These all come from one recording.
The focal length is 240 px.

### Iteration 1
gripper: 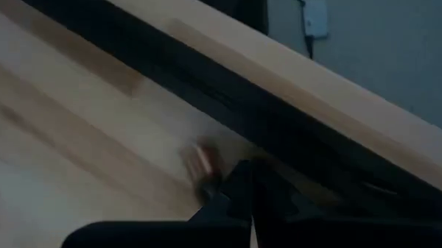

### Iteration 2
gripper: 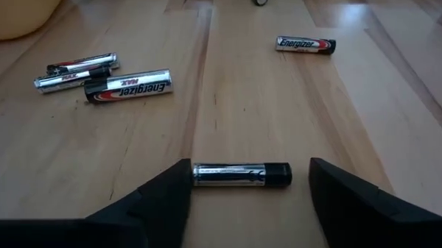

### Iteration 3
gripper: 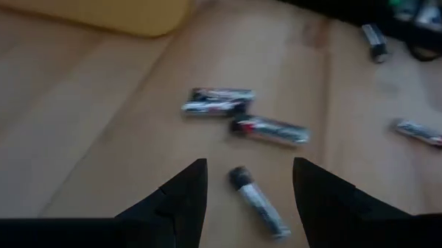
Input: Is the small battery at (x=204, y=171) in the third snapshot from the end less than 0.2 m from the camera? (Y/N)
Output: Y.
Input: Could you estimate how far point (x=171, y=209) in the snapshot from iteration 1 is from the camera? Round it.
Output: I'd estimate 0.12 m.
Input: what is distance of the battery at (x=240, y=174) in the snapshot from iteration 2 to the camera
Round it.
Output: Depth: 0.11 m.
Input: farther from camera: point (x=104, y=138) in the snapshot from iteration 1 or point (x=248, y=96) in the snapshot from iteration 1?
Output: Point (x=104, y=138) in the snapshot from iteration 1 is more distant.
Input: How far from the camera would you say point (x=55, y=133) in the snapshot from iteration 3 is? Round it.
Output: Point (x=55, y=133) in the snapshot from iteration 3 sits about 0.14 m away.
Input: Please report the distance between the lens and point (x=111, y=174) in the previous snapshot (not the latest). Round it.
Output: I'd estimate 0.11 m.
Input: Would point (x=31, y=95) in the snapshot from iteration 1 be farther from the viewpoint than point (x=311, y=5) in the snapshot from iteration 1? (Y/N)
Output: Y.
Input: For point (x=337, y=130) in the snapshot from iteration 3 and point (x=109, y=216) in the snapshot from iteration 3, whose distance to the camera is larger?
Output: Point (x=337, y=130) in the snapshot from iteration 3 is more distant.
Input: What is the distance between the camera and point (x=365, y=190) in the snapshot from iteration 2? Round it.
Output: The depth is 0.07 m.
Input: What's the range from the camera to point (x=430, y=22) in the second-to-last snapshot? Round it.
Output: That's 0.21 m.
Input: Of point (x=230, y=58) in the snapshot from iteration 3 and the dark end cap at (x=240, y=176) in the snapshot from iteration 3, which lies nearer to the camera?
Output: The dark end cap at (x=240, y=176) in the snapshot from iteration 3.
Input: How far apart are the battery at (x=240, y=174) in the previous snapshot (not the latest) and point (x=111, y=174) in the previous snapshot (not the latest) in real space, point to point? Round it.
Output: Approximately 0.06 m.
